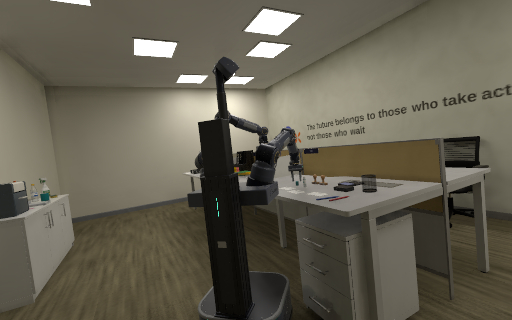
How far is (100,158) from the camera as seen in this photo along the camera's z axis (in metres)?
5.051

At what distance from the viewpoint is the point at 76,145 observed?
4.868 metres

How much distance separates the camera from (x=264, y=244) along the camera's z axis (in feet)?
8.973

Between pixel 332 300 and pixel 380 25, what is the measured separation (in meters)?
3.900

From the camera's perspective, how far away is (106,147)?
5.101 m

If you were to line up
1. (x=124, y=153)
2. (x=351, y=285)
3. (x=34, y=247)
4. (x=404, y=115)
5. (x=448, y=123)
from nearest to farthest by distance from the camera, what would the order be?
(x=351, y=285) → (x=34, y=247) → (x=448, y=123) → (x=404, y=115) → (x=124, y=153)

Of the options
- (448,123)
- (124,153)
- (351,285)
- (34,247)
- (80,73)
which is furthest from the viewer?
(124,153)

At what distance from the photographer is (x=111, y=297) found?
1998 mm

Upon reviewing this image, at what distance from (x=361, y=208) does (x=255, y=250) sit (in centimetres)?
169.3

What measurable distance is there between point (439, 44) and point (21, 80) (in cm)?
579.2

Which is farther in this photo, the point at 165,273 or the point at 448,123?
the point at 448,123

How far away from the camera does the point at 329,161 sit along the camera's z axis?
2333 mm

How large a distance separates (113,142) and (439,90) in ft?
18.852

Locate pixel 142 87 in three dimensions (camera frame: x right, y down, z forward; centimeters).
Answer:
(-252.0, -161.0, 541.7)

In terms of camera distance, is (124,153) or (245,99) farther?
(245,99)

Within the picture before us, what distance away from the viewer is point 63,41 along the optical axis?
10.202ft

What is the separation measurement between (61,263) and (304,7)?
416.4 cm

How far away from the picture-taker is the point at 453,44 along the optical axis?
2.902 m

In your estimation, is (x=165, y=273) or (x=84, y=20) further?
(x=84, y=20)

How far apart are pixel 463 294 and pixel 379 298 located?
0.818 m

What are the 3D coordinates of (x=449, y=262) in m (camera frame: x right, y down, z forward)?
(1.207, 0.639, 1.522)

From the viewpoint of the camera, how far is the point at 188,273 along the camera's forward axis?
225.9 centimetres

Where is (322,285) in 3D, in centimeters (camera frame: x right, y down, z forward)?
(38.4, 72.5, 140.9)
